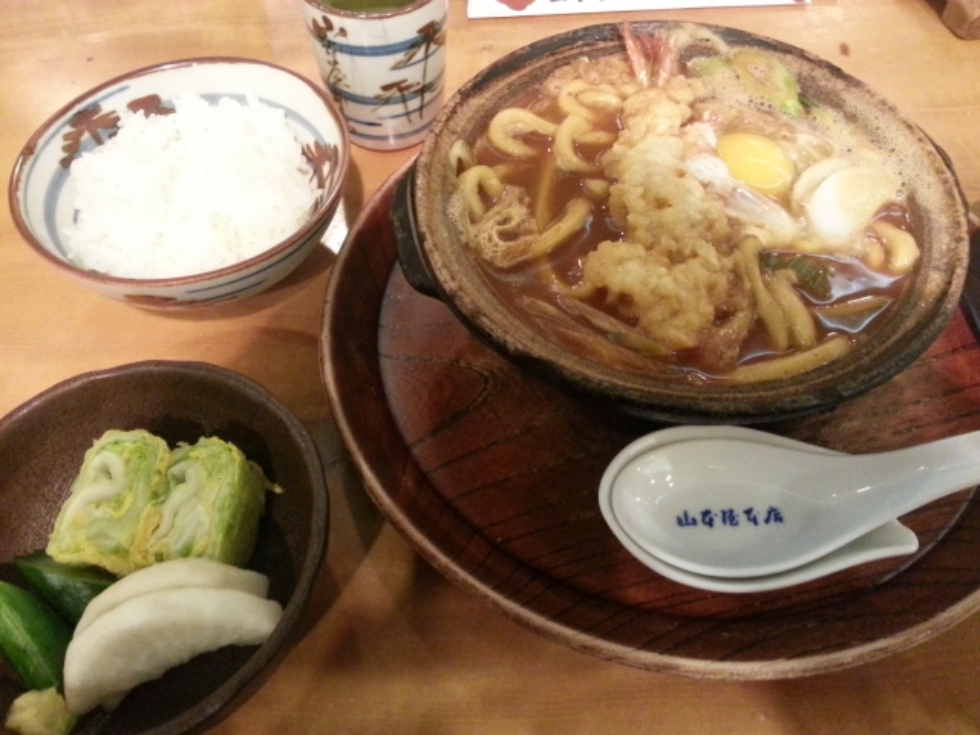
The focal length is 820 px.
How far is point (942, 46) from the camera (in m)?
0.448
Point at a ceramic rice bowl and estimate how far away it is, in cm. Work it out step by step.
Pixel: (150, 95)
Endpoints: (9, 199), (346, 144)
Size in the image = sqrt((346 - 9)^2 + (199 - 144)^2) = 341 px
True size: about 13.9 cm
Depth = focal length * true size / size in the image = 820 * 13.9 / 341 = 33.4 cm
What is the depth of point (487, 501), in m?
0.272
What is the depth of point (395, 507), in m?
0.254
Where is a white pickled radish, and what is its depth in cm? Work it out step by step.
Pixel: (160, 639)
Endpoints: (65, 676), (274, 601)
Size in the image = sqrt((274 - 65)^2 + (676 - 601)^2) = 222 px
True size: about 6.0 cm
Depth = focal length * true size / size in the image = 820 * 6.0 / 222 = 22.2 cm
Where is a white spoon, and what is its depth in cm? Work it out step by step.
Pixel: (766, 495)
Endpoints: (604, 507), (977, 480)
Size in the image = sqrt((977 - 604)^2 + (507 - 480)^2) = 374 px
True size: about 11.6 cm
Depth = focal length * true size / size in the image = 820 * 11.6 / 374 = 25.4 cm
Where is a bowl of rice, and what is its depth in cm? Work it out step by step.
Pixel: (182, 181)
Endpoints: (14, 215), (348, 150)
Size in the image = sqrt((348 - 14)^2 + (215 - 150)^2) = 340 px
True size: about 13.9 cm
Depth = focal length * true size / size in the image = 820 * 13.9 / 340 = 33.5 cm
